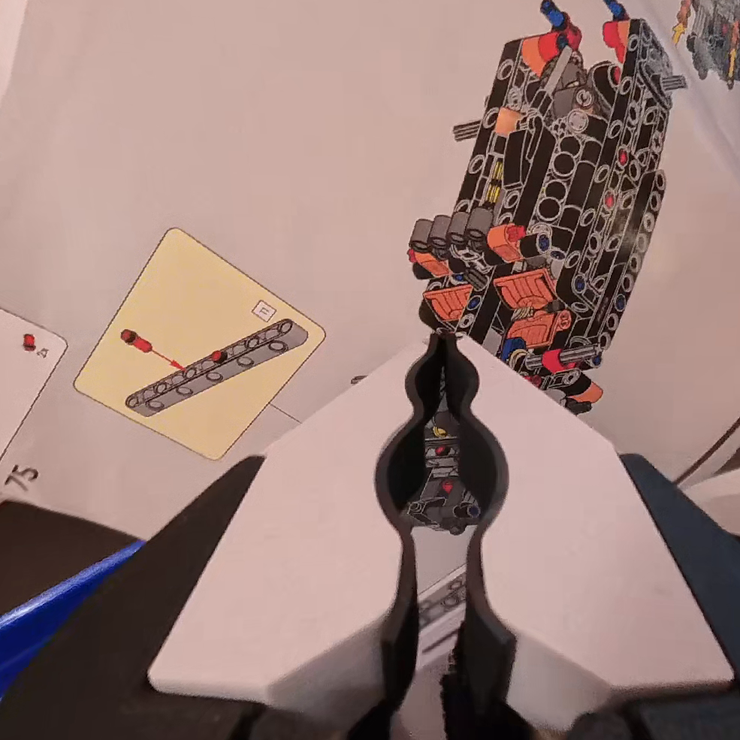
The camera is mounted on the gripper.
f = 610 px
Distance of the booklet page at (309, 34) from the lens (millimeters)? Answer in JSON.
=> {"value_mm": 125}
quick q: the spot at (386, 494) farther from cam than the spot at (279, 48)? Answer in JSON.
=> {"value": false}
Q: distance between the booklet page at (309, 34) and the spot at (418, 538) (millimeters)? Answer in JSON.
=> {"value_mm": 128}
